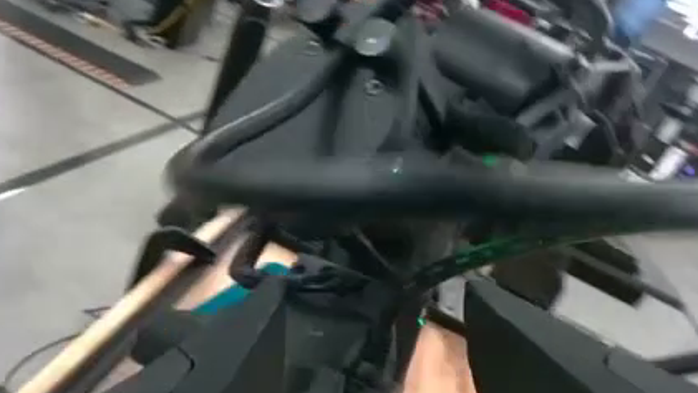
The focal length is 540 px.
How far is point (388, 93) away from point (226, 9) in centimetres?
538.6

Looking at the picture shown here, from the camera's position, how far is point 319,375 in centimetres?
16.3

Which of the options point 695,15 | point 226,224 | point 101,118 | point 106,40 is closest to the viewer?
point 226,224

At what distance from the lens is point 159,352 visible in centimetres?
23.8

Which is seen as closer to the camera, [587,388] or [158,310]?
[587,388]

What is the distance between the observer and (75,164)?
2.220m

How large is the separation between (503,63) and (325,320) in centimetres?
13.0

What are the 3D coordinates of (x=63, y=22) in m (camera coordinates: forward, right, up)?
(3.526, -1.914, 1.167)

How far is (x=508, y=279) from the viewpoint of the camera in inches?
25.75

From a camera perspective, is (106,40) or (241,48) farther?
(106,40)

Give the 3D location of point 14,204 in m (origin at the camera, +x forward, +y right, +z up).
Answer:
(1.845, -1.188, -0.029)

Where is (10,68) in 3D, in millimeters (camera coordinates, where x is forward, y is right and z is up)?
(2701, -1750, 660)

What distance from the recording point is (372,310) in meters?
0.211

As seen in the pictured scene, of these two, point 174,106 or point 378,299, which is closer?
point 378,299

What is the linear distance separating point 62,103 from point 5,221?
1066 millimetres

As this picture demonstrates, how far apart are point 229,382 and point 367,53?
0.126m

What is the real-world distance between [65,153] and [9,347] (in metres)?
1.126

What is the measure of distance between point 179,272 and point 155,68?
3.316m

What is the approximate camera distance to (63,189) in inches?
80.46

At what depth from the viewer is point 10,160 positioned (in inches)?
80.83

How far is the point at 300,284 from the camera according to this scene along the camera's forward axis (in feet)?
0.736

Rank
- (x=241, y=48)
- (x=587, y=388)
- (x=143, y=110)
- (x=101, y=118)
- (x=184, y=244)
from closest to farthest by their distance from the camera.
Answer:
(x=587, y=388) < (x=184, y=244) < (x=241, y=48) < (x=101, y=118) < (x=143, y=110)

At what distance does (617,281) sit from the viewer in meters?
1.024
